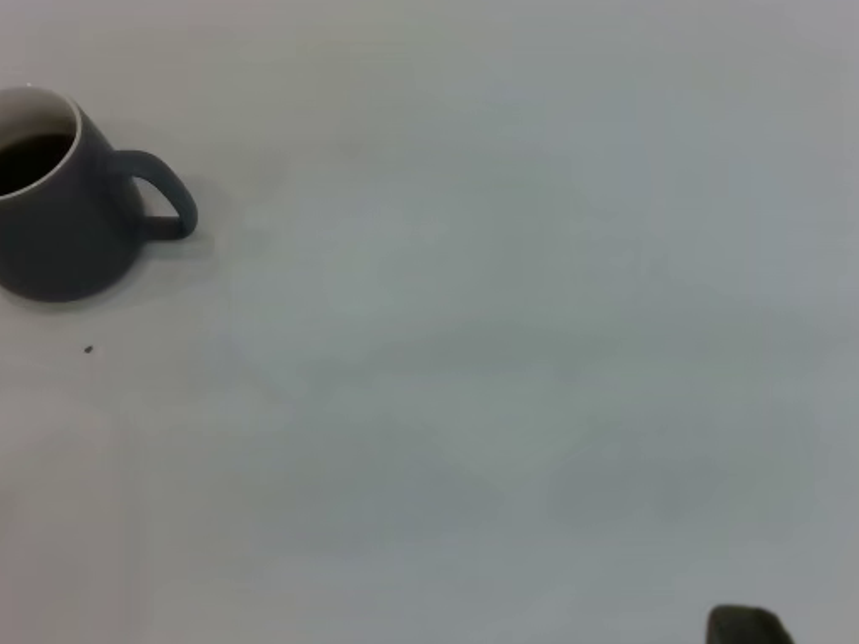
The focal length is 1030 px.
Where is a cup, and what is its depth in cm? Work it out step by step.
Pixel: (48, 218)
Opposite edges: (84, 112), (84, 298)
Apparent size = 298 − 112 = 186 px
Actual size ≈ 10.4 cm
Depth = focal length × actual size / apparent size = 1030 × 10.4 / 186 = 57.6 cm
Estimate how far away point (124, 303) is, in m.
0.577
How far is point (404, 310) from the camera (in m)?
0.569
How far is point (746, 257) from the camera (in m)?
0.579
